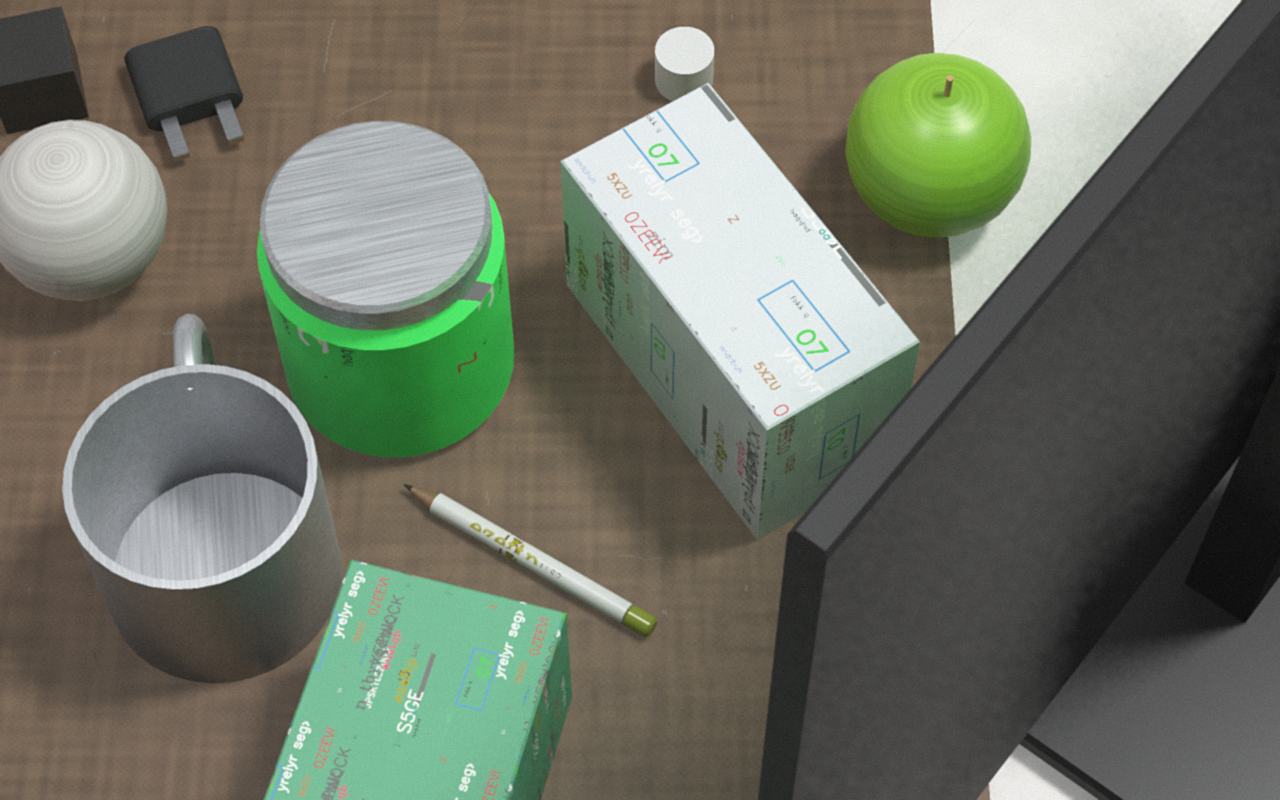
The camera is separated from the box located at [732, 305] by eight hundred forty-six millimetres.
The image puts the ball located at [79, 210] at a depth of eight hundred ninety-four millimetres.
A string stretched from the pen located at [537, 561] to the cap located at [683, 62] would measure two hundred seventeen millimetres.
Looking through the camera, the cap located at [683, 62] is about nine hundred seventy-six millimetres away.
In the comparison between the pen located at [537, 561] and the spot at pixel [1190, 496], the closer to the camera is the spot at pixel [1190, 496].
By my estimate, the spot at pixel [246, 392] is eight hundred forty-eight millimetres from the camera.
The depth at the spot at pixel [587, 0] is one thousand sixteen millimetres.
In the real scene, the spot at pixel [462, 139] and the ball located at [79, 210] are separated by one hundred sixty-two millimetres, point to point.
